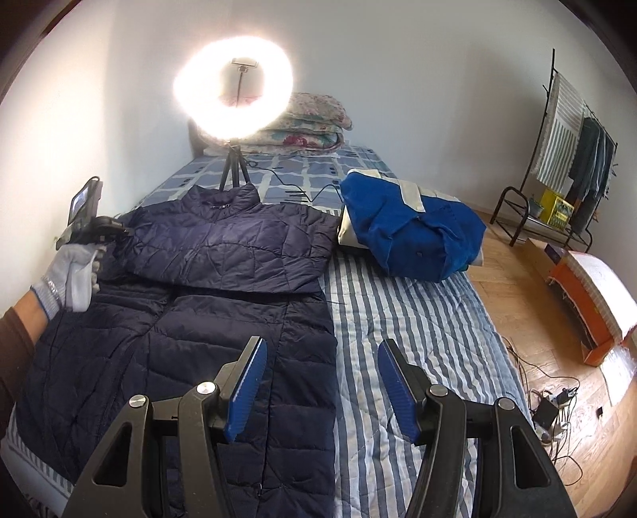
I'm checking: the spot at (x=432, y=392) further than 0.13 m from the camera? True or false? false
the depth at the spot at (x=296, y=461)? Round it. 20 cm
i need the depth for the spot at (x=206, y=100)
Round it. 45 cm
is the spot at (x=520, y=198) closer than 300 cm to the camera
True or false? true
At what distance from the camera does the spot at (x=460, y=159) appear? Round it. 149 cm
